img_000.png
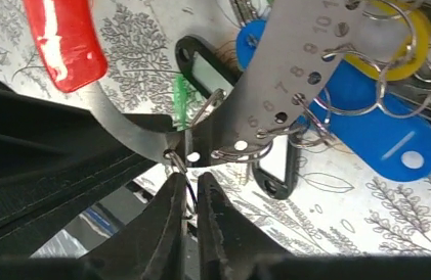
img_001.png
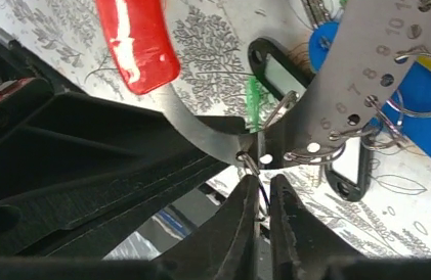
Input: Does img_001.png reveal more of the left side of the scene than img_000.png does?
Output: yes
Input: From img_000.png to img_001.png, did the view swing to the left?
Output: yes
